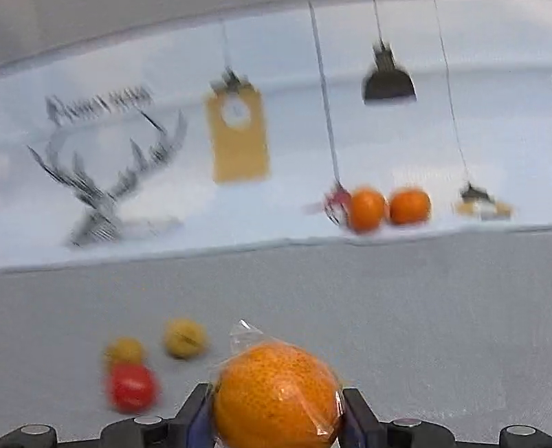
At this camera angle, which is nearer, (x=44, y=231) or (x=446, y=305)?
(x=446, y=305)

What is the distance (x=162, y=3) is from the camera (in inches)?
20.59

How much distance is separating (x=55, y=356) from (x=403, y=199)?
0.305m

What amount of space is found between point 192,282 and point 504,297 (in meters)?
0.235

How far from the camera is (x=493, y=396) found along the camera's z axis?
0.832 feet

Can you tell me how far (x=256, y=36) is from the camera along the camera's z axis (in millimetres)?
527

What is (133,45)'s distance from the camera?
21.03 inches

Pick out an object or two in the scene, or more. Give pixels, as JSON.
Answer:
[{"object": "film-wrapped orange", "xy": [278, 413]}]

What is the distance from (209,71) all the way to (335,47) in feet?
0.446

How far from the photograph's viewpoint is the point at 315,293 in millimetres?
367

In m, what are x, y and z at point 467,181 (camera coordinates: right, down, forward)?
(0.196, -0.047, 0.503)

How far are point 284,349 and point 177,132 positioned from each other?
1.494 feet

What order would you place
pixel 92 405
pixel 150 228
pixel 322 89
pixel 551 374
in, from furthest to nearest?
pixel 322 89 > pixel 150 228 > pixel 92 405 > pixel 551 374

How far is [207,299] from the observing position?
1.232 ft

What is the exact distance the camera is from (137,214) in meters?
0.520

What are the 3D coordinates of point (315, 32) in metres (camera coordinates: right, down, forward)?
(0.041, -0.204, 0.522)

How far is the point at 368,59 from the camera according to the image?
52.3 centimetres

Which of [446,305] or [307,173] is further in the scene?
[307,173]
